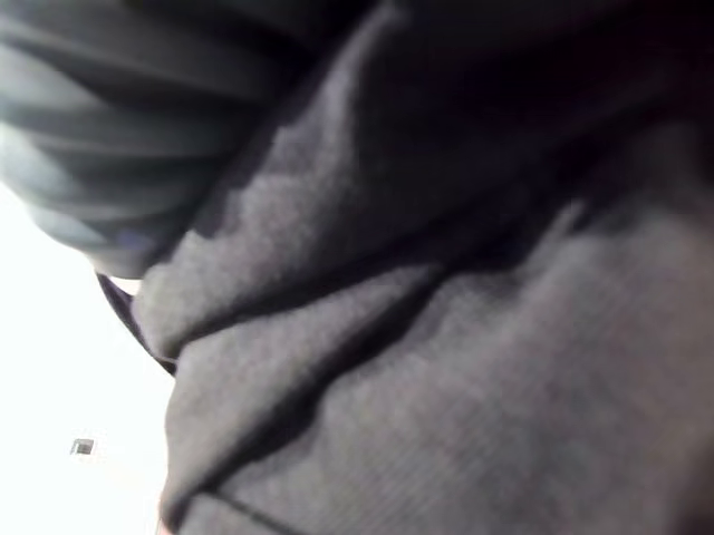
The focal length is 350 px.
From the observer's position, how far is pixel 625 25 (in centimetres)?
4.9

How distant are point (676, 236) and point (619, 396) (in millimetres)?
43

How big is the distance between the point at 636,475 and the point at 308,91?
0.07m

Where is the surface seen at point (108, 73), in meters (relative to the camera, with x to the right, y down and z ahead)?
(-0.029, -0.027, 0.045)

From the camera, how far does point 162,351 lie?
66 millimetres

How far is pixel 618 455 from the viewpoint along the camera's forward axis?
0.05 meters

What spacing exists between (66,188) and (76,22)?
1.11 inches

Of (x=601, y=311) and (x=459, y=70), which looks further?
(x=601, y=311)

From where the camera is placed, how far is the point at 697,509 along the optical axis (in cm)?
6.3

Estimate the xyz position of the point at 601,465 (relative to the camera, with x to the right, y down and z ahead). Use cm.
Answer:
(3.6, 2.5, 4.8)

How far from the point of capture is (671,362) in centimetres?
6.9

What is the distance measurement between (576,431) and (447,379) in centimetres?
1.8

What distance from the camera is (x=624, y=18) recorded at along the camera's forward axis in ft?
0.16

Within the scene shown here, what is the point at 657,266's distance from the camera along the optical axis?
0.232 feet

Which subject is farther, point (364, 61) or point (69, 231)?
point (69, 231)

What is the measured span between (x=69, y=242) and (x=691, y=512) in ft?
0.42

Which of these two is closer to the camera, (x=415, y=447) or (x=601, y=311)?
(x=415, y=447)

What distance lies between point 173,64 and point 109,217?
0.103 ft

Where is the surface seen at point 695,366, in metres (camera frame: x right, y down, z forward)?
(0.069, 0.016, 0.067)

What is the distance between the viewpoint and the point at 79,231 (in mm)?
66

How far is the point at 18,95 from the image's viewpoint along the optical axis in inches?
1.85
